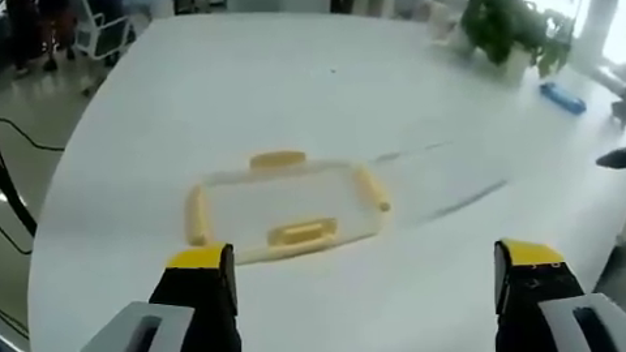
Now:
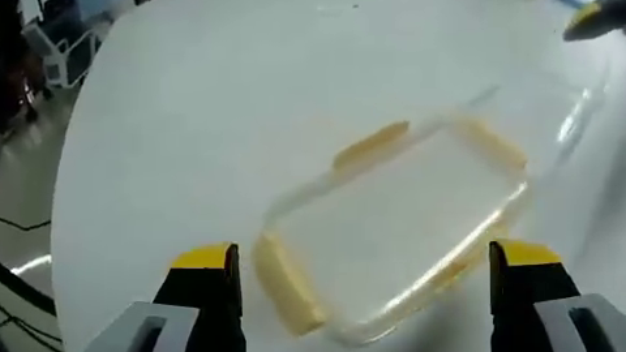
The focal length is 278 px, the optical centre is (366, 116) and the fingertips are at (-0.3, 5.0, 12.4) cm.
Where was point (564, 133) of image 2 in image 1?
[450, 198]
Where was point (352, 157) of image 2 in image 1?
[262, 166]
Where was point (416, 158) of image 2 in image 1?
[306, 181]
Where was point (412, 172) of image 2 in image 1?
[298, 188]
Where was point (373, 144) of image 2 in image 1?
[276, 161]
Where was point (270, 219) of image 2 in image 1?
[201, 184]
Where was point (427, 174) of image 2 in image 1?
[307, 192]
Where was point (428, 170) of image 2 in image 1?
[310, 190]
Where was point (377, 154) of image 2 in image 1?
[279, 170]
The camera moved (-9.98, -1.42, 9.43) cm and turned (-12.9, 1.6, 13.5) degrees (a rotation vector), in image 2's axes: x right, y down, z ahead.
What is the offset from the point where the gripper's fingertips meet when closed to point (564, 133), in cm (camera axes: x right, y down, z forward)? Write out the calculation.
Match in image 1: (450, 198)
Lens distortion: too large to triangulate
Depth by eye ≈ 22.9 cm
Right of the camera ≈ 20.1 cm
Down from the camera ≈ 1.7 cm
From the fingertips = (right, down, depth) - fingertips = (20.1, 1.7, 22.9) - (-0.3, 5.0, 12.4) = (20.4, -3.3, 10.5) cm
Between the fingers? no
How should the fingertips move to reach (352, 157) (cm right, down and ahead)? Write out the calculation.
Match in image 1: (262, 166)
Lens distortion: too large to triangulate
Depth by eye ≈ 17.7 cm
Right of the camera = (x - centre x) × depth / focal length = (352 - 366) × 17.7 / 278 = -0.9 cm
Down from the camera = (y - centre y) × depth / focal length = (157 - 116) × 17.7 / 278 = 2.6 cm
From the fingertips = (right, down, depth) - fingertips = (-0.9, 2.6, 17.7) - (-0.3, 5.0, 12.4) = (-0.6, -2.4, 5.3) cm
Between the fingers? no
